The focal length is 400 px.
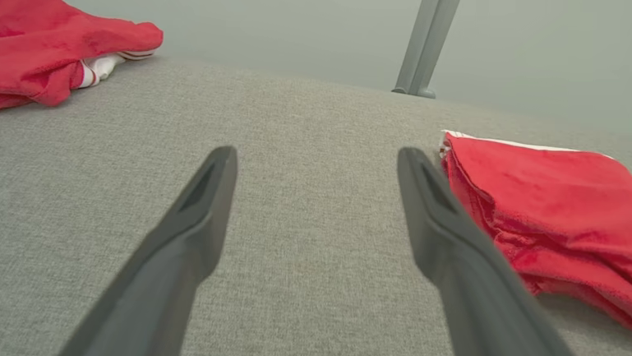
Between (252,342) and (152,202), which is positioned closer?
(252,342)

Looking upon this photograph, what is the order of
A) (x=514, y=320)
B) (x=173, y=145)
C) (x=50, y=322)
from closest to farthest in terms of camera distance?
(x=514, y=320), (x=50, y=322), (x=173, y=145)

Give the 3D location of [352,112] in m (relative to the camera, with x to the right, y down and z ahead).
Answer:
(0.037, -0.067, 0.400)

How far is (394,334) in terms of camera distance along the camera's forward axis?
0.219m

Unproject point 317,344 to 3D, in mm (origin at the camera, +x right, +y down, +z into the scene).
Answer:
(1, 82, 207)

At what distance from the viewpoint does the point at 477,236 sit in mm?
79

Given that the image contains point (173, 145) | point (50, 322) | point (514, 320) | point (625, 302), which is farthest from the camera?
point (173, 145)

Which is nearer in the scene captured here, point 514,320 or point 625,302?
point 514,320

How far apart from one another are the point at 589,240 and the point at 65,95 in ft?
1.263

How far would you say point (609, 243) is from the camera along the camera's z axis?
231mm

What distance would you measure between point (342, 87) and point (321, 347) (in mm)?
312

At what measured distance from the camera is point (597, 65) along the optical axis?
80.2 cm

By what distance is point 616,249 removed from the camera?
228 millimetres

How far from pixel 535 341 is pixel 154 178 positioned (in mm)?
254

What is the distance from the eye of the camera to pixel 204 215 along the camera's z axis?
0.081 meters

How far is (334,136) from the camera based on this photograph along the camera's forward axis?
0.353 m

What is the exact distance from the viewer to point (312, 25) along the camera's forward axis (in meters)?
0.729

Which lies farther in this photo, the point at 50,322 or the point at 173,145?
the point at 173,145

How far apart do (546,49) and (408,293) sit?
749 mm

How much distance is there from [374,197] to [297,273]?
90 millimetres

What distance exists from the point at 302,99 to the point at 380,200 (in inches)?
6.39

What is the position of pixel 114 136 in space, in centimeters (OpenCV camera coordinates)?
(-15.4, -3.2, 30.0)

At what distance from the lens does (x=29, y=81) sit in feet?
0.977
